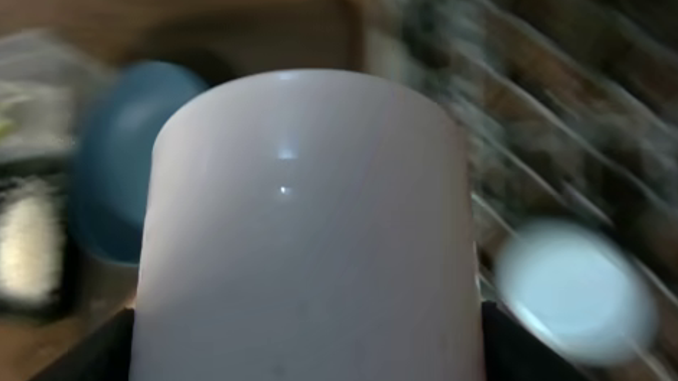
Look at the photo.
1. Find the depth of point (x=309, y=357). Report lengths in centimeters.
6.7 cm
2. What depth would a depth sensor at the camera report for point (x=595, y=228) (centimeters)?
32.1 cm
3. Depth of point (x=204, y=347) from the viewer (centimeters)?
6.9 cm
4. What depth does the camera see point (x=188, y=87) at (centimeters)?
46.0 cm
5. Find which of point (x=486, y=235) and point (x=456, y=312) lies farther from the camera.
Point (x=486, y=235)
